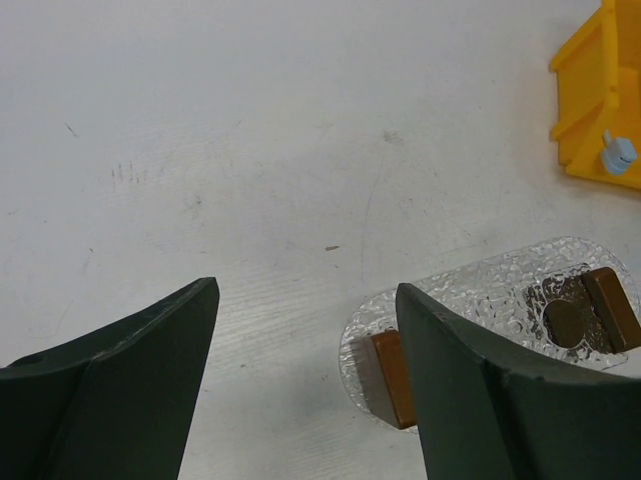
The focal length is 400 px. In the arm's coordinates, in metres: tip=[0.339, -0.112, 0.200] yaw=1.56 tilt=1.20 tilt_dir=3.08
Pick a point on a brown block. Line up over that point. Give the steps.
Brown block: pixel (613, 309)
Spot straight below the gripper: (285, 334)
Offset right in the image ≈ 0.228 m
Offset up in the image ≈ 0.015 m
Image right, in the arm's axes = (cos(yaw), sin(yaw)) = (cos(1.56), sin(1.56)) = (0.011, 1.000)
Image up, in the arm's axes = (-sin(yaw), cos(yaw)) = (-1.000, 0.011)
Move = offset right × image right + offset up × image up = 0.228 × (0.011, 1.000) + 0.015 × (-1.000, 0.011) = (-0.012, 0.228) m
Goal = tip + move = (0.339, -0.112) + (-0.012, 0.228) = (0.327, 0.116) m
Length of the move = √((-0.012)² + 0.228²) = 0.228 m
Lined up before the move (within 0.02 m)? 0.228 ≥ 0.02, so no
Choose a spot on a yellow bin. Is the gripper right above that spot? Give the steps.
Yellow bin: pixel (597, 64)
Spot straight below the gripper: (285, 334)
Offset right in the image ≈ 0.271 m
Offset up in the image ≈ 0.242 m
Image right, in the arm's axes = (cos(yaw), sin(yaw)) = (cos(1.56), sin(1.56)) = (0.011, 1.000)
Image up, in the arm's axes = (-sin(yaw), cos(yaw)) = (-1.000, 0.011)
Move = offset right × image right + offset up × image up = 0.271 × (0.011, 1.000) + 0.242 × (-1.000, 0.011) = (-0.239, 0.274) m
Goal = tip + move = (0.339, -0.112) + (-0.239, 0.274) = (0.100, 0.162) m
Length of the move = √((-0.239)² + 0.274²) = 0.364 m
Lined up (within 0.02 m)? 0.364 ≥ 0.02, so no
